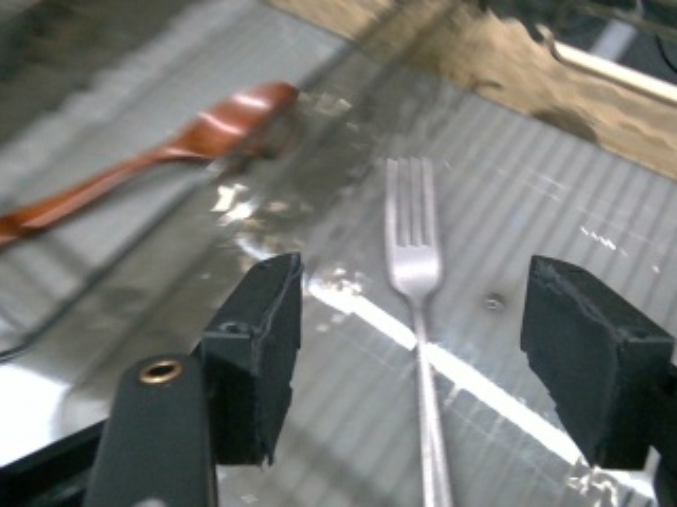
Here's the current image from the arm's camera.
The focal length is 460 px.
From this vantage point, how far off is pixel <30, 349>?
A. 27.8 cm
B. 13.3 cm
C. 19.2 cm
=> B
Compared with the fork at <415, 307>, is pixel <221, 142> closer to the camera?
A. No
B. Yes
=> A
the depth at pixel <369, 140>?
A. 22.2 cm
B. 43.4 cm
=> A
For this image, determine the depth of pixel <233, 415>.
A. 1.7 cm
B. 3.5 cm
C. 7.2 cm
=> C
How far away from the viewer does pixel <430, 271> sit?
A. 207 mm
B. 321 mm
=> A
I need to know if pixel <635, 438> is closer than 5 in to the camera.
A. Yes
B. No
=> A
